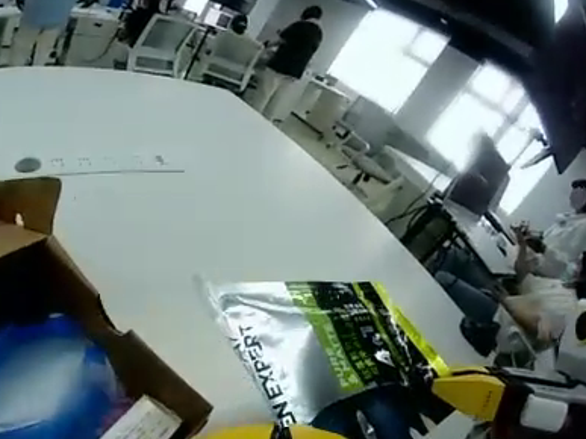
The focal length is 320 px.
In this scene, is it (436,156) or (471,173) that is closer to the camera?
(471,173)

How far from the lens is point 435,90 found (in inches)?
151.55

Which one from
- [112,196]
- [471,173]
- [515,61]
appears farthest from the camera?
[515,61]

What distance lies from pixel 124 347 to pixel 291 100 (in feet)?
12.29

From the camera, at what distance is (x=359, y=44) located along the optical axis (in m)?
4.33

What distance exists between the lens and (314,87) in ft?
13.55

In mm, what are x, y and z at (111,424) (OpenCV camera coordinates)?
(-97, 104, 122)

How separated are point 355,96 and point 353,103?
13.37 inches

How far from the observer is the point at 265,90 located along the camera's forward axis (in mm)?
3154

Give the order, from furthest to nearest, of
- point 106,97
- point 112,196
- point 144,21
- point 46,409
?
point 144,21, point 106,97, point 112,196, point 46,409

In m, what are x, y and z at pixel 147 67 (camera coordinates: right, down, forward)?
(-1.104, -1.249, 2.128)

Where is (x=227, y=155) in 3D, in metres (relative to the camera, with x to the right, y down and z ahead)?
(-0.126, -0.129, 0.614)

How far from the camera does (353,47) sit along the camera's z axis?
4.39m

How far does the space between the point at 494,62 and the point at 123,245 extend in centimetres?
470.4

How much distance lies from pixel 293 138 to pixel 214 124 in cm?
296.1

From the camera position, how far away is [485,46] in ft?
10.84

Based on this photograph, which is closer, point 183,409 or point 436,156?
point 183,409

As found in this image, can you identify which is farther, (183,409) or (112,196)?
(112,196)

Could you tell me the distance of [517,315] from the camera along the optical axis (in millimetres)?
1243

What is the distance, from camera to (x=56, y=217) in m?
0.28

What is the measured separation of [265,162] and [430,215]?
0.56 meters

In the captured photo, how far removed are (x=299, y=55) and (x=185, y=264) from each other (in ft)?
10.30

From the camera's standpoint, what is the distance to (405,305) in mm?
498
